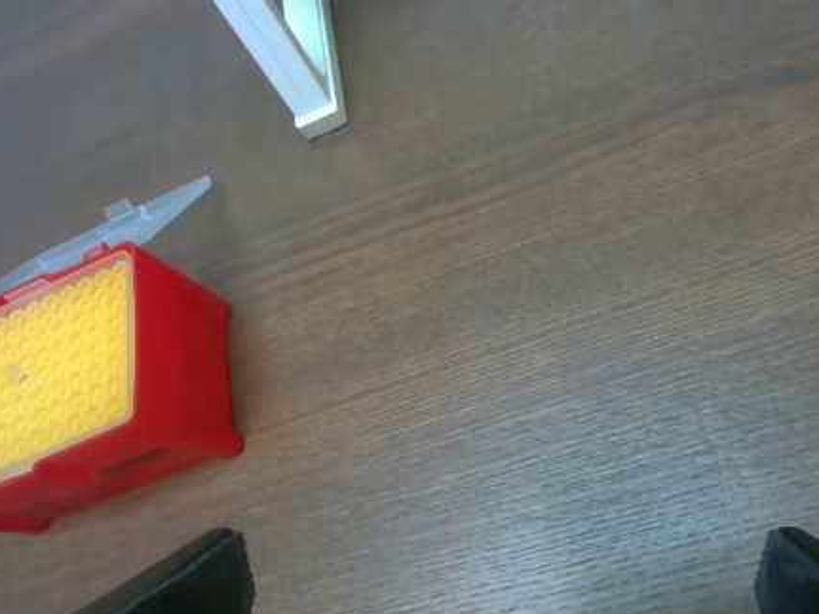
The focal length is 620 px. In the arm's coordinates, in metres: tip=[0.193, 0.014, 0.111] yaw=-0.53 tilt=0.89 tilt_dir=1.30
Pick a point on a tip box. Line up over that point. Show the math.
Tip box: pixel (52, 388)
Where the gripper would land: (616, 563)
Gap right in the picture ≈ -0.213 m
Gap up in the picture ≈ 0.059 m
Picture right, in the arm's axes = (cos(yaw), sin(yaw)) = (cos(-0.53), sin(-0.53)) = (0.863, -0.506)
Picture up, in the arm's axes = (-sin(yaw), cos(yaw)) = (0.506, 0.863)
Move = gap right · picture right + gap up · picture up = -0.213 · (0.863, -0.506) + 0.059 · (0.506, 0.863) = (-0.154, 0.159) m
Goal = tip + move = (0.193, 0.014) + (-0.154, 0.159) = (0.039, 0.173) m
Length of the move = √((-0.154)² + 0.159²) = 0.221 m
Lined up already (within 0.02 m)? 0.221 ≥ 0.02, so no
